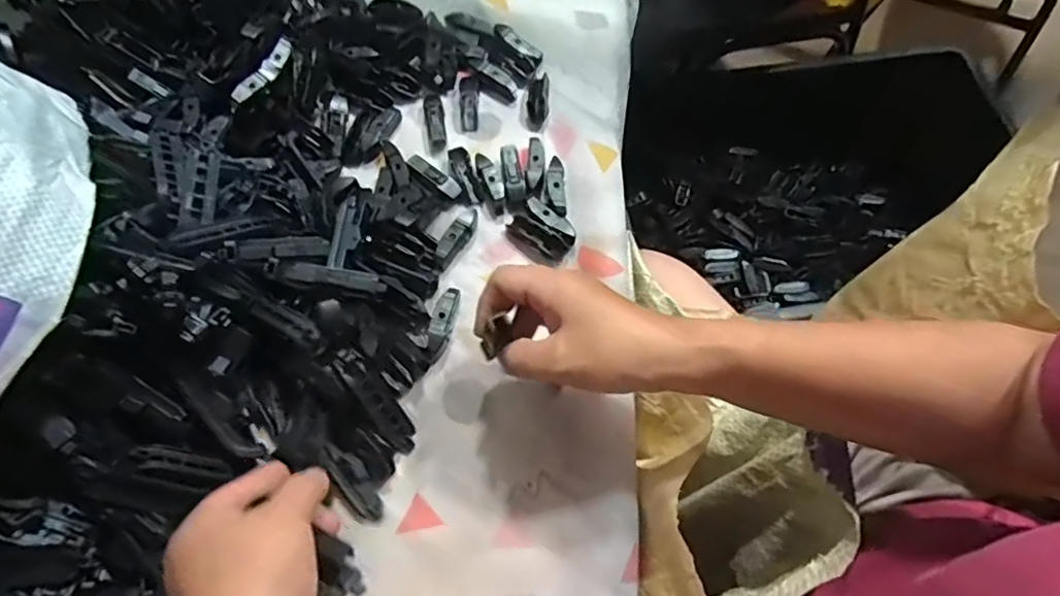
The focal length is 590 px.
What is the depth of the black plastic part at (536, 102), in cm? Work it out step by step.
Opposite edges: (538, 75), (537, 131)
True size ≈ 4.9 cm
Size in the image = √((538 − 537)² + (131 − 75)²) = 56 px
Depth = focal length × true size ÷ size in the image = 590 × 4.9 ÷ 56 = 51.6 cm
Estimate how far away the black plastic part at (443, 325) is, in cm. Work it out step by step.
Opposite edges: (451, 287), (431, 364)
True size ≈ 5.7 cm
Size in the image = √((451 − 431)² + (364 − 287)²) = 80 px
Depth = focal length × true size ÷ size in the image = 590 × 5.7 ÷ 80 = 42.0 cm
